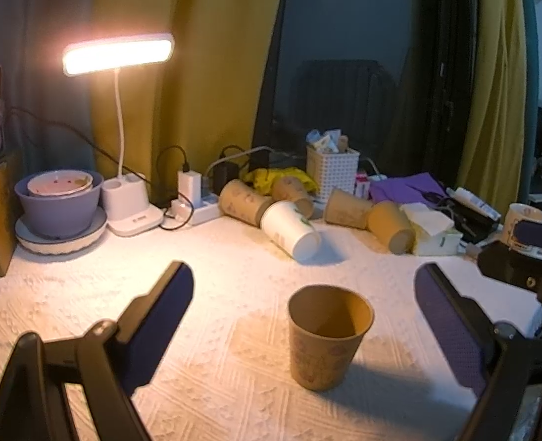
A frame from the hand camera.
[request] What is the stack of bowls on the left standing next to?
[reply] The stack of bowls is next to the white lamp.
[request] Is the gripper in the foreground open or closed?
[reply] The gripper is open.
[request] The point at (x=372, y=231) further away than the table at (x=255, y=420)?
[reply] Yep
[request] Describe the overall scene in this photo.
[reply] A lit lamp shines over a table covered with a pale, patterned surface, with paper cups, stacked bowls, cables and a woven basket on it. One cup stands upright near the front while several others lie on their sides farther back. Curtains and a dark window are in the background.
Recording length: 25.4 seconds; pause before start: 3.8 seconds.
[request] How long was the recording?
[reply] 25.4 seconds
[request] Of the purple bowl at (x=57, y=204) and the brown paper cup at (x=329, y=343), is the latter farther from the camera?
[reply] Nope
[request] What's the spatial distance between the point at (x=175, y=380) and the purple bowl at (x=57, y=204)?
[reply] 29.6 cm
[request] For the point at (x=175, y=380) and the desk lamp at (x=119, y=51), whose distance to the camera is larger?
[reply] The desk lamp at (x=119, y=51)
